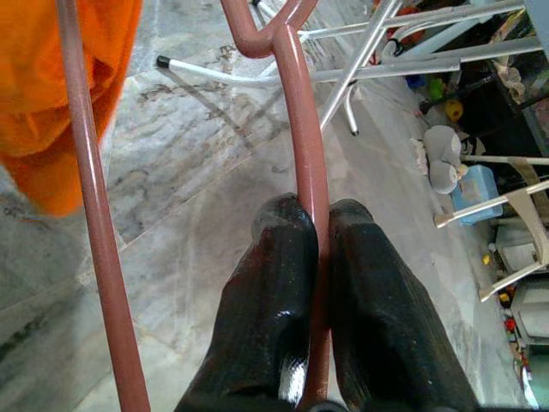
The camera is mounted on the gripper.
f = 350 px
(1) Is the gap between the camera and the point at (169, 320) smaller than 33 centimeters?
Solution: No
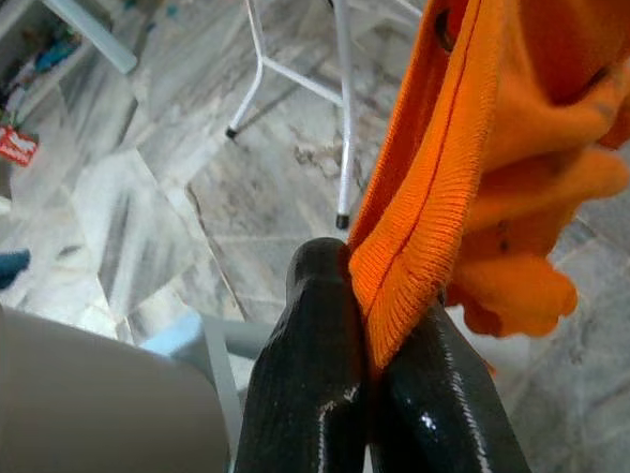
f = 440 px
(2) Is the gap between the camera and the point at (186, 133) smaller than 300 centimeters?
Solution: Yes
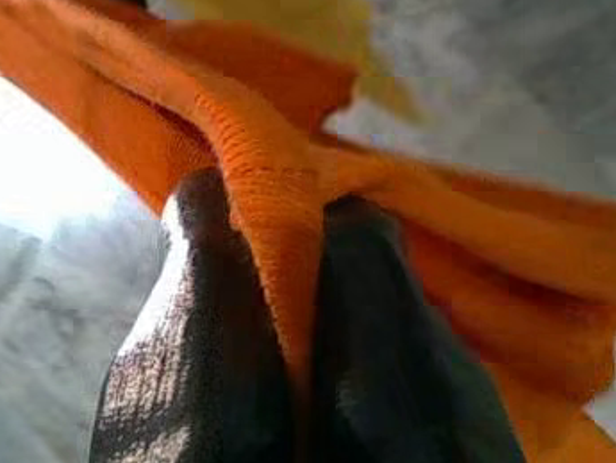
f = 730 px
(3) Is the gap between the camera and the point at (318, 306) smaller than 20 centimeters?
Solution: Yes
